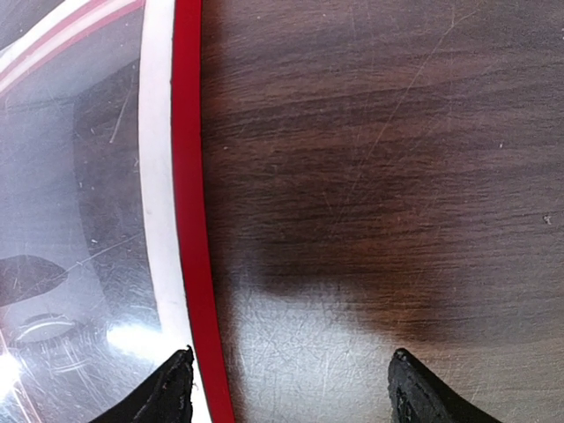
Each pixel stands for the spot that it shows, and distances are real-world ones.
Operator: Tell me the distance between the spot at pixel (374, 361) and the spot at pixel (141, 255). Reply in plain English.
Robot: Estimated: 4.5 in.
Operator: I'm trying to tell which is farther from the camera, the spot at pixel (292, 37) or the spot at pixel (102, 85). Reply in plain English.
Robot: The spot at pixel (102, 85) is farther.
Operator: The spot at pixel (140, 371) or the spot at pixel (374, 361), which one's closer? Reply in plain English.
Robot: The nearer one is the spot at pixel (374, 361).
